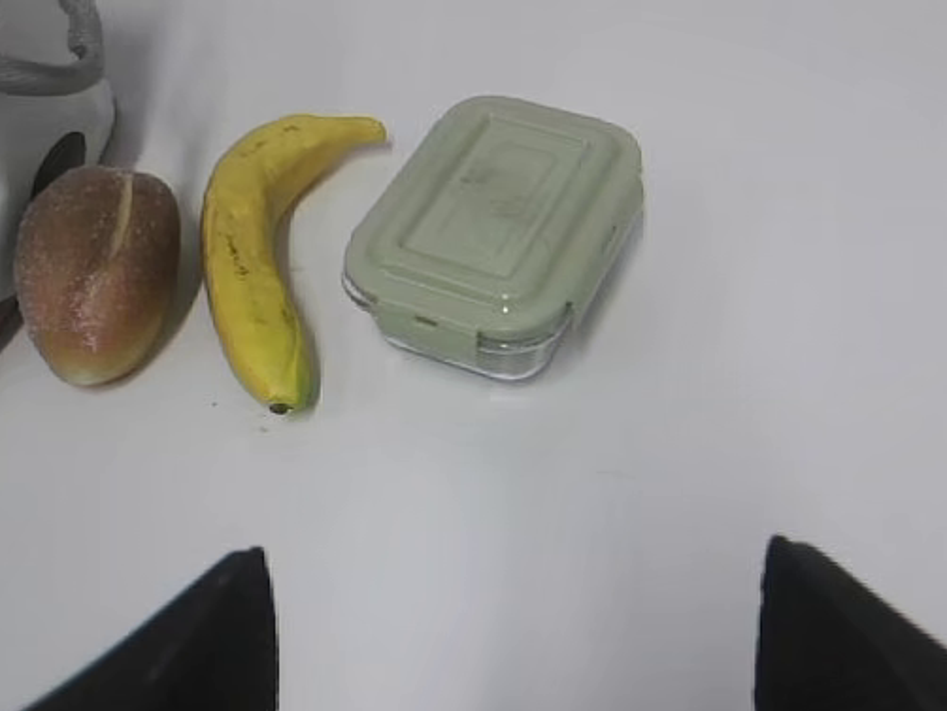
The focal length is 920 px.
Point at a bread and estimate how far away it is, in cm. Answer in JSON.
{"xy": [99, 236], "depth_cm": 39.7}
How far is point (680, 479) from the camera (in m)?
0.389
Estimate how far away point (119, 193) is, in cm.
41.1
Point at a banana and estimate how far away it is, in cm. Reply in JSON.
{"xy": [266, 170], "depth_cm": 45.6}
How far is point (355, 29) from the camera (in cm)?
57.8
